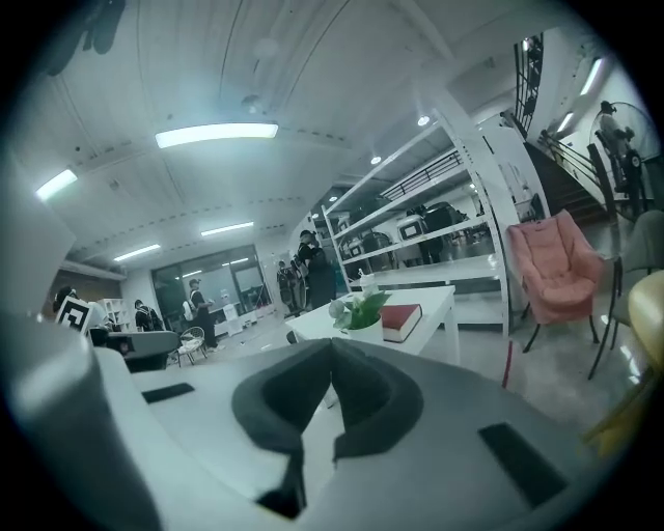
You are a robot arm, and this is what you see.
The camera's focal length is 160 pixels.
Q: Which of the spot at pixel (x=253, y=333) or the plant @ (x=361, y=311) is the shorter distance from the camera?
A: The plant @ (x=361, y=311).
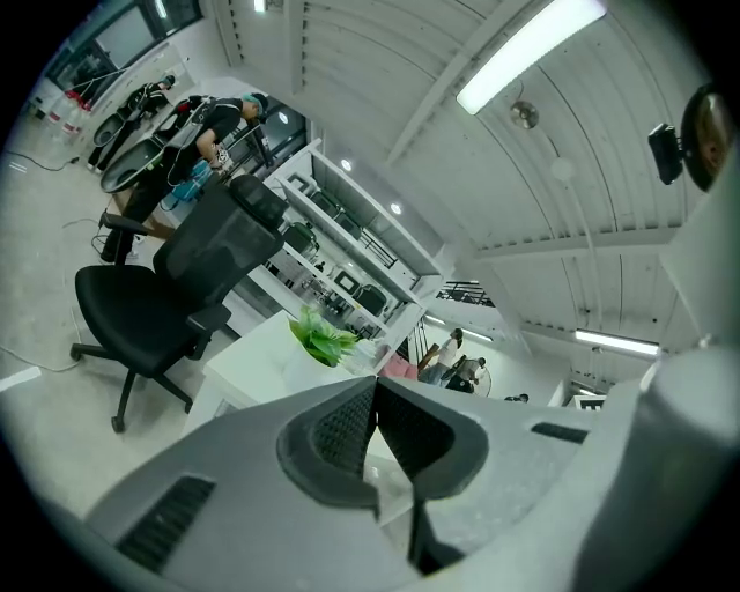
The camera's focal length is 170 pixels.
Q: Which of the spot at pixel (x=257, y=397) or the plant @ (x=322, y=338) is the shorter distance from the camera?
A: The spot at pixel (x=257, y=397).
